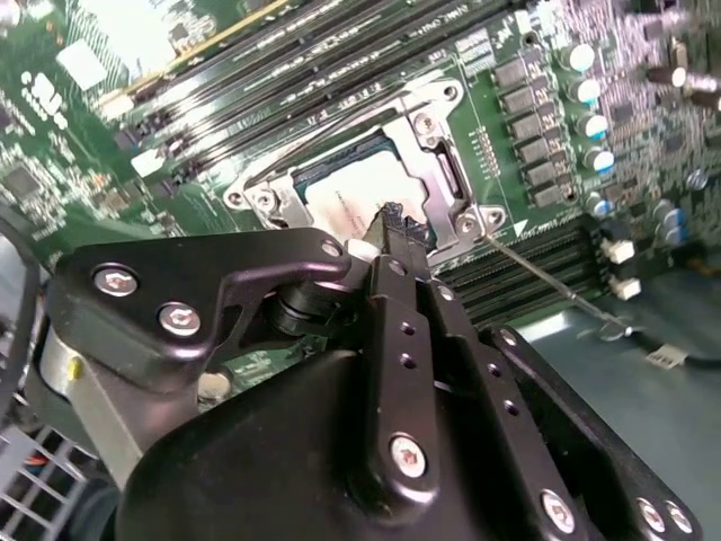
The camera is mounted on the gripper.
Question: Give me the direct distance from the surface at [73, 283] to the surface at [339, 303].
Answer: about 59 millimeters

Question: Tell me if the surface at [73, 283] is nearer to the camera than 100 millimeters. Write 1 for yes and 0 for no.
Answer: 1

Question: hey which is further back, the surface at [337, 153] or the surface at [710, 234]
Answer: the surface at [710, 234]

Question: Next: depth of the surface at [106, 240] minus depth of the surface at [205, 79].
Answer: about 35 millimeters

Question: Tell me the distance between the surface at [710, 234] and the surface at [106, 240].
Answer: about 267 millimeters

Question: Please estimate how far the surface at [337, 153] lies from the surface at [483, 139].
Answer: about 57 millimeters

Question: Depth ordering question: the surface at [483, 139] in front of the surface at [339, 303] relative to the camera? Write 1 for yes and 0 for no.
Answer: 0

